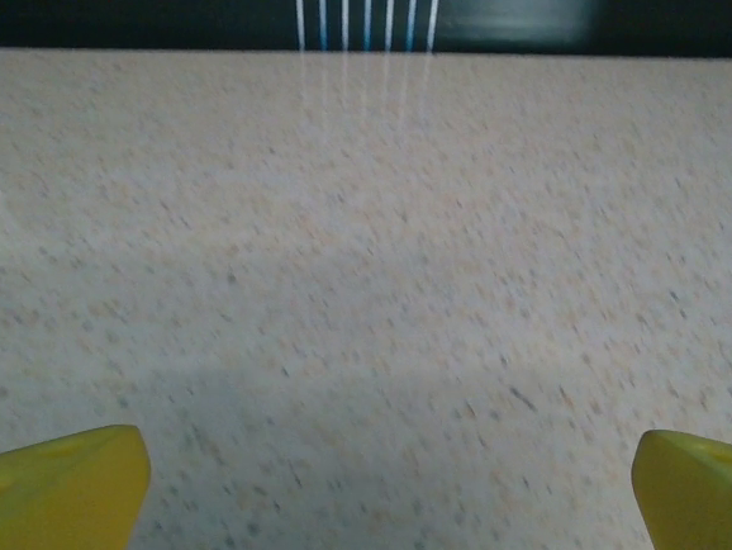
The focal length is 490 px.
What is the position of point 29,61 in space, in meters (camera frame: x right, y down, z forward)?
(-0.247, -0.157, 0.367)

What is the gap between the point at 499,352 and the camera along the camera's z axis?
207mm

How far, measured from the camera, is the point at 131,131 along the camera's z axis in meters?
0.310

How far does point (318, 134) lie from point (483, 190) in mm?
111

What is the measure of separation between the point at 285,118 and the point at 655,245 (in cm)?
23.6

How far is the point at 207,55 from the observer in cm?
38.7

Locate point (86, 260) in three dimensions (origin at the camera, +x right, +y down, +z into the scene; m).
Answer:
(-0.131, -0.007, 0.234)

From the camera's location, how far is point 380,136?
31.8 centimetres

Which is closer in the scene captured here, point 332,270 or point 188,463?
point 188,463

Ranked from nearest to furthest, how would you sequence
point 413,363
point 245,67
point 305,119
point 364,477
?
point 364,477, point 413,363, point 305,119, point 245,67

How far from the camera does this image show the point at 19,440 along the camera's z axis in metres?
0.175

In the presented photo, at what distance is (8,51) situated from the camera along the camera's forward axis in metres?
0.376

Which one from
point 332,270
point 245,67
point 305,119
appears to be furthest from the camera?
point 245,67

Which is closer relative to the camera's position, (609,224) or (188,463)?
(188,463)

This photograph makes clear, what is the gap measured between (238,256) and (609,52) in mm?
404

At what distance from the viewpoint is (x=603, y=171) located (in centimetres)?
30.2

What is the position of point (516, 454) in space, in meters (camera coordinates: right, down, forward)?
(0.055, 0.065, 0.177)

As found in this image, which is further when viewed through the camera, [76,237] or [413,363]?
[76,237]

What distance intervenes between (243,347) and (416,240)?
102mm

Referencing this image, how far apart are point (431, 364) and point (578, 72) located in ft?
1.041

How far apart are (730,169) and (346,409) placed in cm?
29.9

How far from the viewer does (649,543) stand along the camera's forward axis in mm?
158

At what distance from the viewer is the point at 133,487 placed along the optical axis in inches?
3.50
